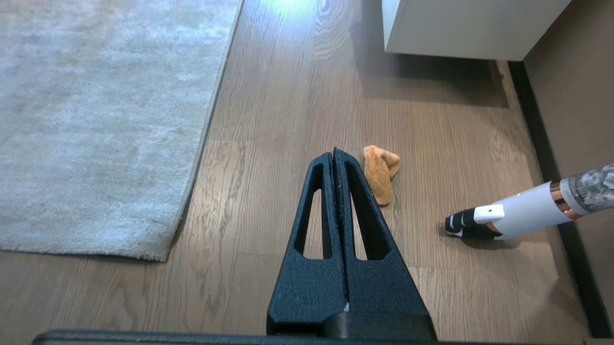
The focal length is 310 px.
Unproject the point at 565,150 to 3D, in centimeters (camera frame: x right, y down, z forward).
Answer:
(62.1, -4.8, 72.3)

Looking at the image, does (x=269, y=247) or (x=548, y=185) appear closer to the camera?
(x=548, y=185)

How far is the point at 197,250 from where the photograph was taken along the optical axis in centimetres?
68.6

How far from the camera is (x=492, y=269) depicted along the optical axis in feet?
2.216

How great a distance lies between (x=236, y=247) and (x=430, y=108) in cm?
66.2

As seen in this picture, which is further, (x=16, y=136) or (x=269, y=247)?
(x=16, y=136)

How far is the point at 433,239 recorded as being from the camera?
2.319 ft

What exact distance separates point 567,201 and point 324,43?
78.4cm

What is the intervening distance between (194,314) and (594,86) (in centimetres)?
98.4

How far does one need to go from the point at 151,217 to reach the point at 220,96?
39.1 centimetres

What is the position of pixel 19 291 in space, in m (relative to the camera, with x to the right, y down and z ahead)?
(-0.603, 0.256, 0.641)

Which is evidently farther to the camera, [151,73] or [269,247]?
[151,73]

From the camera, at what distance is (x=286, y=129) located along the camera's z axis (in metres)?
0.843

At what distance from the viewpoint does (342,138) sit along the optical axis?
831 millimetres

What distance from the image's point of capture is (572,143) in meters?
0.704

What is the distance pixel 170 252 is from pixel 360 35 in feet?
2.870

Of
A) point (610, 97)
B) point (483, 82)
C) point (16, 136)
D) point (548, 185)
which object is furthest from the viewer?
point (483, 82)

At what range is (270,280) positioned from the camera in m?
0.658

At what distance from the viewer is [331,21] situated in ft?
3.471

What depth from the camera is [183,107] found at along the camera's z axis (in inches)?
33.91

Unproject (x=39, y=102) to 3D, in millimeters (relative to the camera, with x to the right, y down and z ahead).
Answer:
(-746, -190, 855)

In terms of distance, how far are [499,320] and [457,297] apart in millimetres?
90

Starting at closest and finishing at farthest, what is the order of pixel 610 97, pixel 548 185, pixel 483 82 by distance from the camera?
pixel 548 185
pixel 610 97
pixel 483 82
